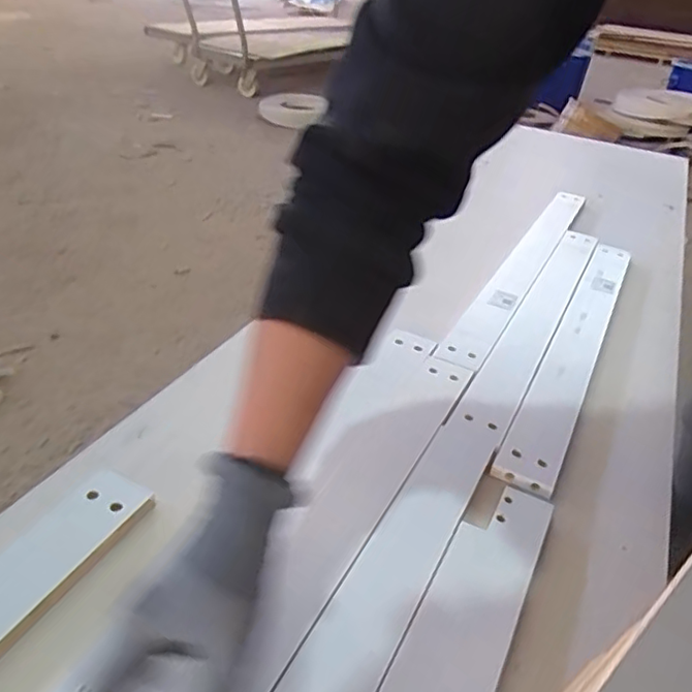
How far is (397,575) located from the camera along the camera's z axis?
0.556m

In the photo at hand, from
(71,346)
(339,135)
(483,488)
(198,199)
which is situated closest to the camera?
(339,135)

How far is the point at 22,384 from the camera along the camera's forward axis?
3.882 feet

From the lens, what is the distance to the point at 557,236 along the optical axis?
4.422 feet

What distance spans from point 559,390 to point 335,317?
1.710ft

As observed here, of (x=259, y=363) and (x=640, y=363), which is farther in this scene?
(x=640, y=363)

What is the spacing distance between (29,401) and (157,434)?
55.0 cm

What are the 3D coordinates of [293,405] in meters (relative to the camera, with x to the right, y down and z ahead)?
(-0.033, 0.038, 0.394)

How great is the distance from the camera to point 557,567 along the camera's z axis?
0.594 meters

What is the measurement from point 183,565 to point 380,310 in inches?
8.00

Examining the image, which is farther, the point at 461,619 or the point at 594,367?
the point at 594,367

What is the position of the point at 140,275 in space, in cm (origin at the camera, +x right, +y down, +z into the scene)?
(-54.0, -18.6, 161.9)

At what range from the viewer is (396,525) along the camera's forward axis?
0.604 m

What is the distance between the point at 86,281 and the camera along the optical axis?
1.592 meters

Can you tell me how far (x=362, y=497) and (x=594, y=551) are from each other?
0.241m

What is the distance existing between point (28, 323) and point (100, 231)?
0.549m

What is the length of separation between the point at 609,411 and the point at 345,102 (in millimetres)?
624

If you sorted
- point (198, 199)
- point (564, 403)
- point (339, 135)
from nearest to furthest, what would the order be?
1. point (339, 135)
2. point (564, 403)
3. point (198, 199)

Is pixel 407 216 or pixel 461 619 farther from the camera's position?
pixel 461 619

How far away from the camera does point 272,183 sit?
2363 millimetres

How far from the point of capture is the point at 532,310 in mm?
1010

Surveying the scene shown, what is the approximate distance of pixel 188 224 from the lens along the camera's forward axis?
1.950 meters

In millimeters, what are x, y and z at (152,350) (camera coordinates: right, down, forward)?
(-423, 10, 1345)
